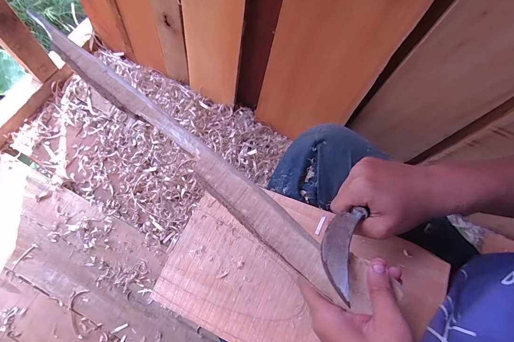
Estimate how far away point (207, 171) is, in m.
0.252
